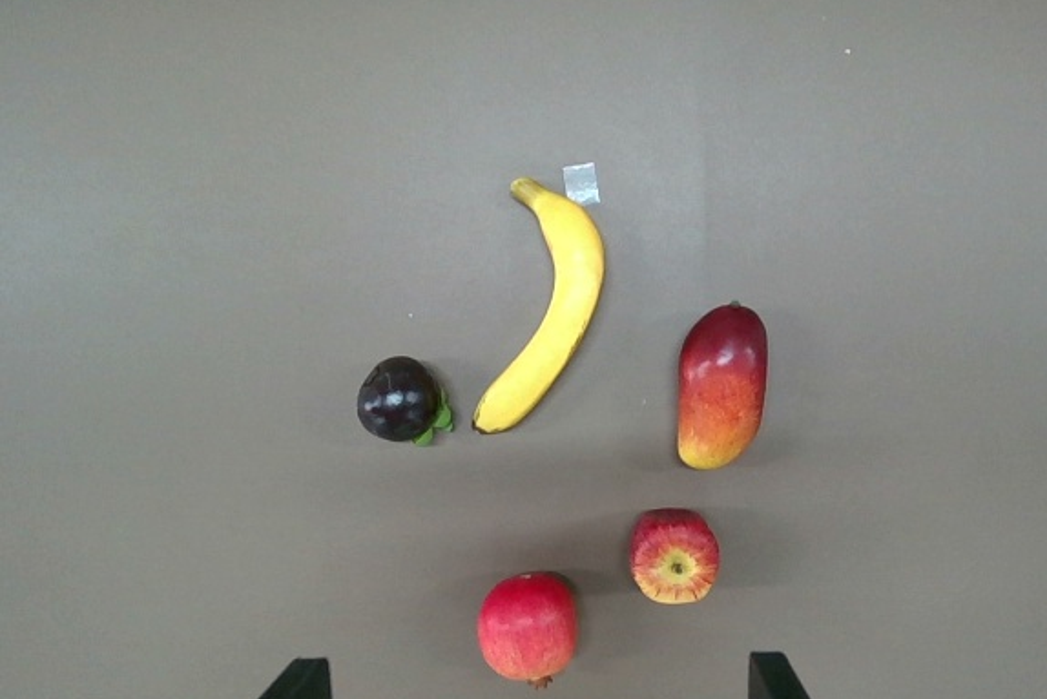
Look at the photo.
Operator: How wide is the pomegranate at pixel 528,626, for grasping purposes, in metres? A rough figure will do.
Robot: ~0.08 metres
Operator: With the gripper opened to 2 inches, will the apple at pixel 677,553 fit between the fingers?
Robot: No
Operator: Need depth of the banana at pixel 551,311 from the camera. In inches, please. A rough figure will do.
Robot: ~20 inches
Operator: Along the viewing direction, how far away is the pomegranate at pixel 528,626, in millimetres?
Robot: ~514 millimetres
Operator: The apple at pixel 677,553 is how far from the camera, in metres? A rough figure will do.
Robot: ~0.51 metres
